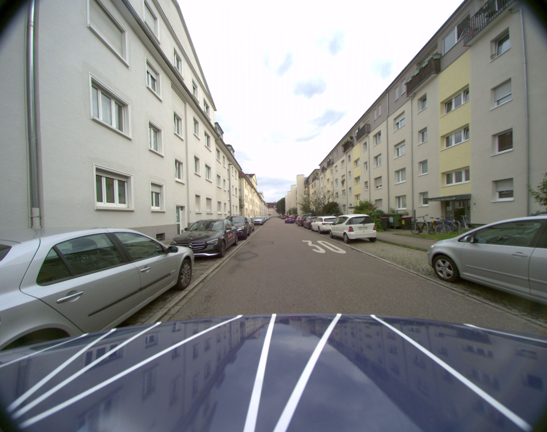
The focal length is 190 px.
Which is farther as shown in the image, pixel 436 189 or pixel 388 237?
pixel 436 189

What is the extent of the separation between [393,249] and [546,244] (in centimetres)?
633

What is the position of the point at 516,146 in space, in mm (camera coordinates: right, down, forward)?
(12858, -3797, 10216)

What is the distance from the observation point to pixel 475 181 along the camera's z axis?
1237 cm

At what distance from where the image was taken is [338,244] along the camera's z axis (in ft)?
36.2

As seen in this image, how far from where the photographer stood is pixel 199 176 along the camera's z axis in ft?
51.8

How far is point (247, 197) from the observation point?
45.5 metres

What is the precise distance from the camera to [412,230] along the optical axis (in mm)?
12110

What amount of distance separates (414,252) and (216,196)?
59.9 feet

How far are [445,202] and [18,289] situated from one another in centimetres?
2036

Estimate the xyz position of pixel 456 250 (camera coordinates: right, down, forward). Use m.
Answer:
(3.99, 0.70, 4.21)

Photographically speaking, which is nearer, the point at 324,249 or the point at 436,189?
the point at 324,249

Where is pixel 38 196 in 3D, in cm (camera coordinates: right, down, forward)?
(-622, -56, 507)

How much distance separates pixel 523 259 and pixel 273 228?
22.1 m

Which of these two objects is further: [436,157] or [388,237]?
[436,157]

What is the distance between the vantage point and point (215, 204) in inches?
792

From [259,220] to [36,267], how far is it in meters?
31.4

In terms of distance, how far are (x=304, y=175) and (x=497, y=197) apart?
61.0 meters

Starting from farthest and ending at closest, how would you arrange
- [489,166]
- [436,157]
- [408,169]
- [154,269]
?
[408,169]
[436,157]
[489,166]
[154,269]

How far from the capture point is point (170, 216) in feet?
37.3

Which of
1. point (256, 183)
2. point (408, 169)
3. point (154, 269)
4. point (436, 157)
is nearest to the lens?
point (154, 269)

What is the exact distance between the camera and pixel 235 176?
32.0m

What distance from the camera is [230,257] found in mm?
7926
